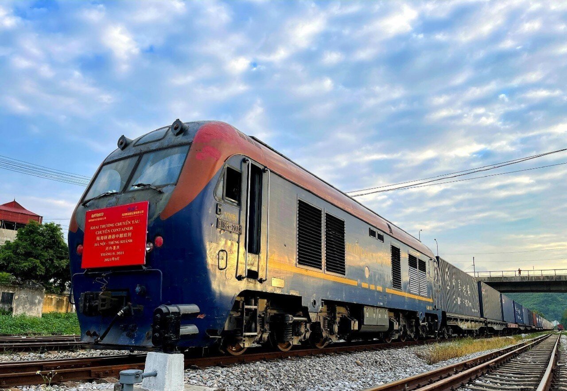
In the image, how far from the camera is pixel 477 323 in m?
24.9

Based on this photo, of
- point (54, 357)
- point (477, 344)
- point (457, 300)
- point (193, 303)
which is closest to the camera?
point (193, 303)

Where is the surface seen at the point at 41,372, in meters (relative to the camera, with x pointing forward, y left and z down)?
(5.30, 2.92, 2.13)

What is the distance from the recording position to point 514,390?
626cm

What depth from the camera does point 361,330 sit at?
10.5 metres

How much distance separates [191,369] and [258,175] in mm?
3094

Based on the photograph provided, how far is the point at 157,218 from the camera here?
5980mm

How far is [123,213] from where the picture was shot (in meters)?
6.28

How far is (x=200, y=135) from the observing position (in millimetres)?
6566

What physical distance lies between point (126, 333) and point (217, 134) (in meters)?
3.08

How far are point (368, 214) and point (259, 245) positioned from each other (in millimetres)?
6109

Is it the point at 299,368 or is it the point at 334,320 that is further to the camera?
the point at 334,320

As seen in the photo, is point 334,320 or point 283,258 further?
point 334,320

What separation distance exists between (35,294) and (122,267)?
1875 centimetres

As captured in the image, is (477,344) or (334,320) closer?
(334,320)

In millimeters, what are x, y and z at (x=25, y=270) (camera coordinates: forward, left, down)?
(26750, 15708, 4557)

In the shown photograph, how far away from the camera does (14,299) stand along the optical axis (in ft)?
67.5

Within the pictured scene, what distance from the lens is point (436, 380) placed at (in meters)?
7.21

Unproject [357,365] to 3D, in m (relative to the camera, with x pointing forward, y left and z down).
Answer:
(8.57, -1.44, 3.31)

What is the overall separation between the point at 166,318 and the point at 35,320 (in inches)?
665

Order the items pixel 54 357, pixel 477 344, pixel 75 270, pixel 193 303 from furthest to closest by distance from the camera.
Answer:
pixel 477 344, pixel 54 357, pixel 75 270, pixel 193 303

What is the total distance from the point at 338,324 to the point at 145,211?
5763 mm

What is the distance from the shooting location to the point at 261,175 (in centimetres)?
722
